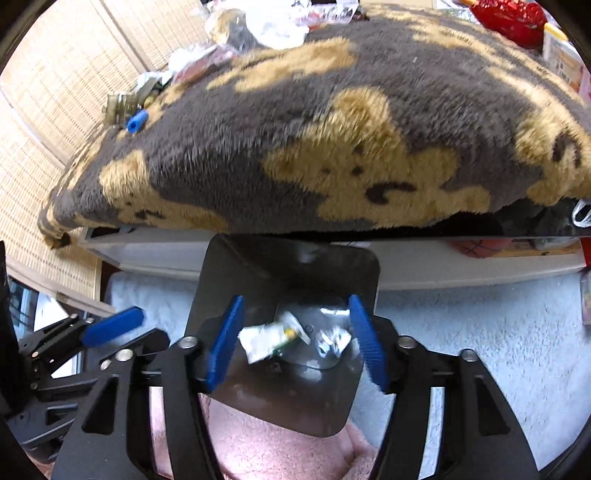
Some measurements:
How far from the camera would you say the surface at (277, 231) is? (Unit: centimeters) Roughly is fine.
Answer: 19 centimeters or so.
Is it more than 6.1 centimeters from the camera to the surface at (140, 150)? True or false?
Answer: True.
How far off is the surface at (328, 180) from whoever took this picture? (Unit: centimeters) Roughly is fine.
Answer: Close to 12 centimeters.
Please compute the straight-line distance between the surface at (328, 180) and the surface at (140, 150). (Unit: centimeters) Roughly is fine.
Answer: My estimate is 13 centimeters.
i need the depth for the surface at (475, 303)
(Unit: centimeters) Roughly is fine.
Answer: It's roughly 34 centimeters from the lens.
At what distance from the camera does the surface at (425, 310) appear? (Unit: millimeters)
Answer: 371 millimeters from the camera.
